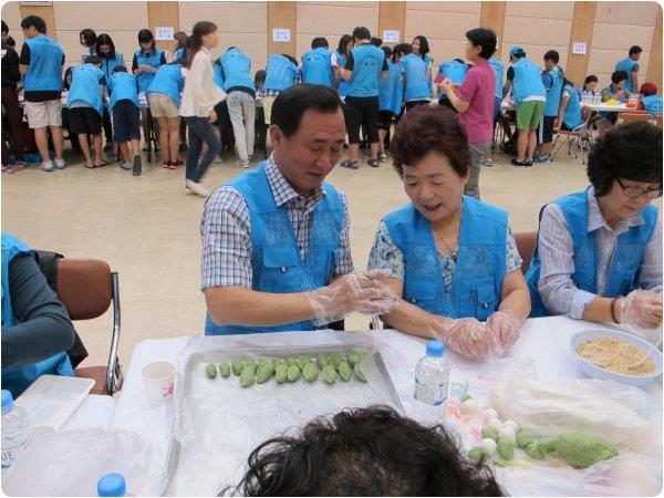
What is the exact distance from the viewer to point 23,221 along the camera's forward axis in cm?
439

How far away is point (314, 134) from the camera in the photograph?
151 cm

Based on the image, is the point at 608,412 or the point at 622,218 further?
the point at 622,218

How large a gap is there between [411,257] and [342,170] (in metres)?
4.70

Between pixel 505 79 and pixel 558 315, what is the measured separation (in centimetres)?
899

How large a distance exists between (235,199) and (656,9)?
1194 centimetres

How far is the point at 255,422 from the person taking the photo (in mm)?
1191

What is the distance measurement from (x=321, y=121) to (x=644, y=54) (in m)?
11.9

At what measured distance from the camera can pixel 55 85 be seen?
5.64 m

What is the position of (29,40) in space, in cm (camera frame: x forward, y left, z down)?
(555, 319, -220)

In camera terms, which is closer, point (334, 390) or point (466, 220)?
point (334, 390)

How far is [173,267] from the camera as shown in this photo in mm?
3615

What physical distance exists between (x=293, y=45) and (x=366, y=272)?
8885 mm

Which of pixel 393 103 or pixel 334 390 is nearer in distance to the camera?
pixel 334 390

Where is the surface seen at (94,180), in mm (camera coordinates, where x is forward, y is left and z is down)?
(5641, 2542, -729)

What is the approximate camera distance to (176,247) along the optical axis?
3.95 m

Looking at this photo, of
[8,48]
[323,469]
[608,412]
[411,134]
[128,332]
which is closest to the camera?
[323,469]

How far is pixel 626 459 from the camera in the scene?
1.06m

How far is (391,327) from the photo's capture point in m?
1.63

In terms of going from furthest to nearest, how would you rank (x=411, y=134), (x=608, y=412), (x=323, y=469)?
1. (x=411, y=134)
2. (x=608, y=412)
3. (x=323, y=469)

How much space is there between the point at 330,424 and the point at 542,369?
0.97 meters

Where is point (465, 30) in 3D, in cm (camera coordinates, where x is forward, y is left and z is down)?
(1003, -254, -416)

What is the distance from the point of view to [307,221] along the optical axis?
5.51 feet
